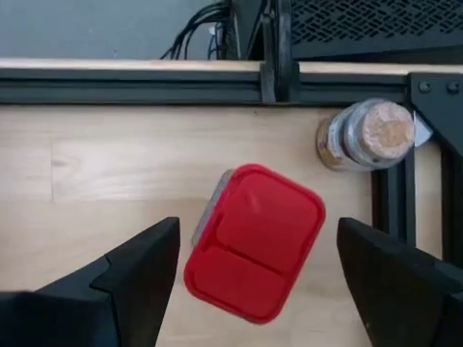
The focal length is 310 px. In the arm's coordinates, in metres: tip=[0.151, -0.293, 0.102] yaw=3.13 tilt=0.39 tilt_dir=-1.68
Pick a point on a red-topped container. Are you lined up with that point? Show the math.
Red-topped container: at (260, 225)
Going straight down, the gripper lands at: (250, 218)
Gap right in the image ≈ 0.004 m
Gap up in the image ≈ -0.003 m
Image right, in the arm's axes = (cos(yaw), sin(yaw)) = (cos(3.13), sin(3.13)) = (-1.000, 0.012)
Image up, in the arm's axes = (-sin(yaw), cos(yaw)) = (-0.012, -1.000)
Move = gap right × image right + gap up × image up = 0.004 × (-1.000, 0.012) + (-0.003) × (-0.012, -1.000) = (-0.004, 0.003) m
New position = tip + move = (0.151, -0.293) + (-0.004, 0.003) = (0.147, -0.290) m
Distance to move = √((-0.004)² + 0.003²) = 0.005 m
Lined up (within 0.02 m)? 0.005 < 0.02, so yes
